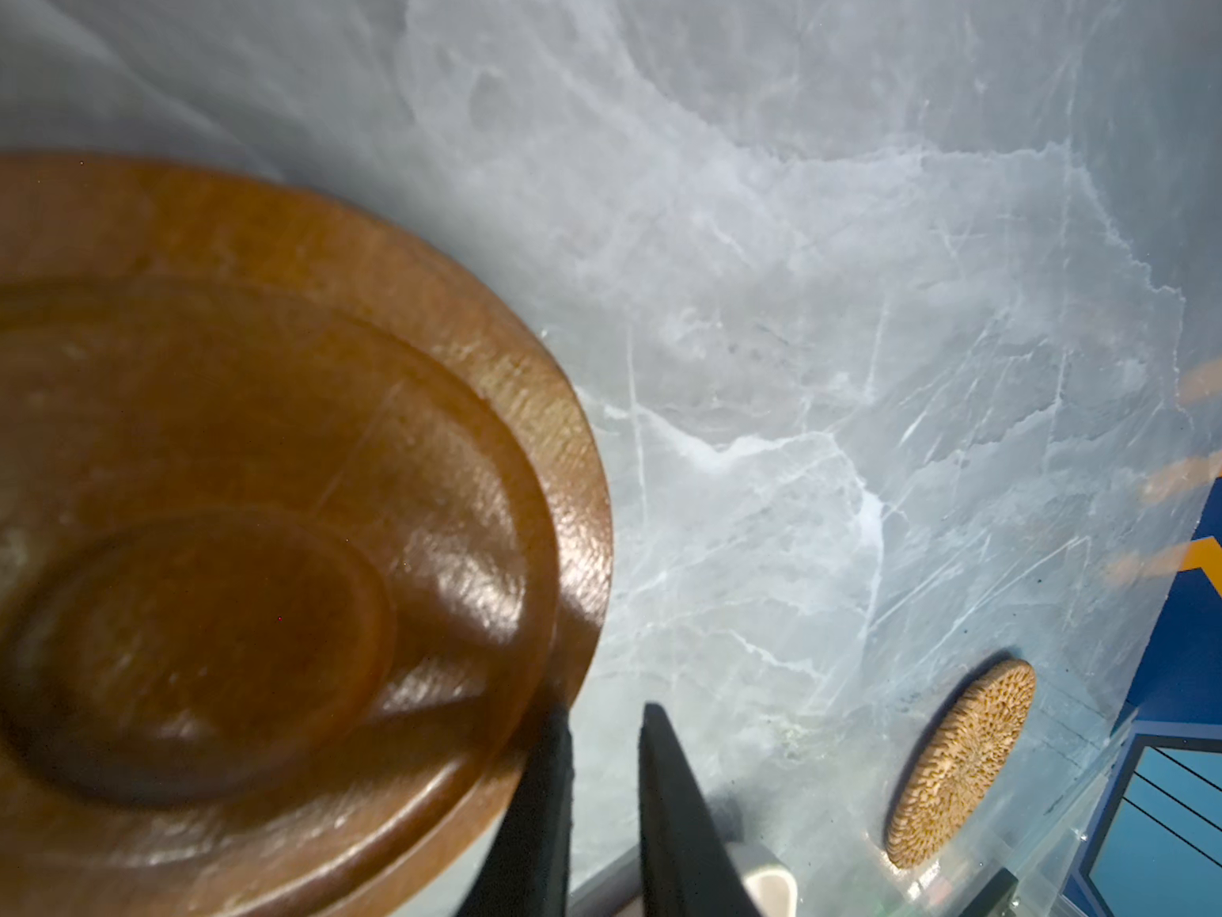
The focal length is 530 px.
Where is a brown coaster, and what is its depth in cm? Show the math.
Location: (960, 763)
Opposite edges: (895, 864), (1024, 662)
Apparent size = √((1024 − 895)² + (864 − 662)²) = 240 px
Physical size ≈ 10.5 cm
Distance from the camera = focal length × physical size ÷ apparent size = 530 × 10.5 ÷ 240 = 23.2 cm
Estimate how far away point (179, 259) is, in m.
0.052
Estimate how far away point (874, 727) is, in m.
0.197
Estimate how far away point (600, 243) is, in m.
0.084
